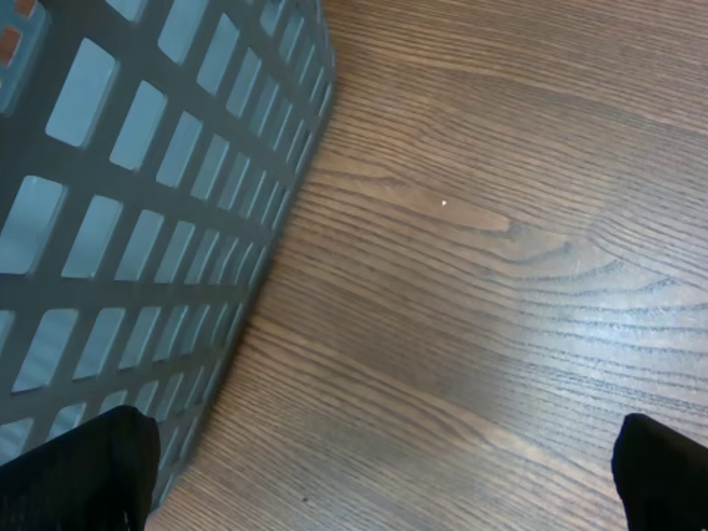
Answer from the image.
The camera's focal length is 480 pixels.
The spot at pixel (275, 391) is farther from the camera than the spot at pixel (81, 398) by 15 centimetres.
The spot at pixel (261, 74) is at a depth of 21 centimetres.
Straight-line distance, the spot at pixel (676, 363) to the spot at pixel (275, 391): 25 centimetres.
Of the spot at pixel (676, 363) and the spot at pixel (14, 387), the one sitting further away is the spot at pixel (676, 363).
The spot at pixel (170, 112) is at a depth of 16 centimetres.
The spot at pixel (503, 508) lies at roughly 29 centimetres from the camera.
